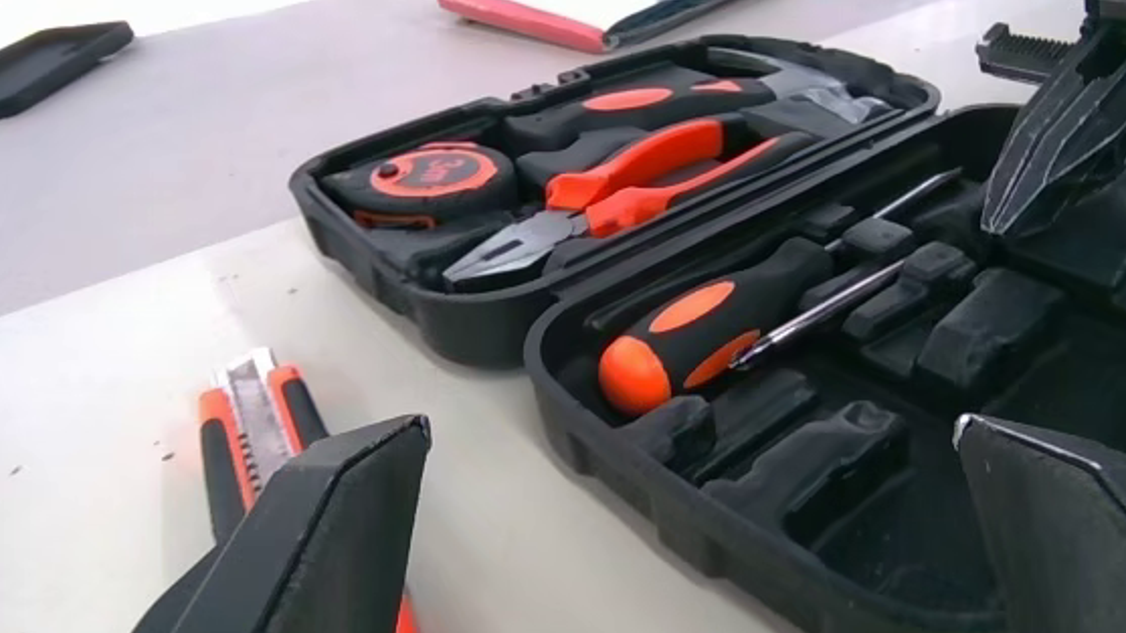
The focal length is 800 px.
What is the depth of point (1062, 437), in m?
0.09
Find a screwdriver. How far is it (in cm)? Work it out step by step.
Position in the image: (686, 340)
Opposite edges: (705, 284), (742, 351)
Span in the image = √((742 - 705)² + (351 - 284)²) = 77 px
Real span ≈ 2.1 cm
Depth = focal length × real span / span in the image = 800 × 2.1 / 77 = 21.8 cm
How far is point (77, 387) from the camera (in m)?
0.24
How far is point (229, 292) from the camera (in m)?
0.29
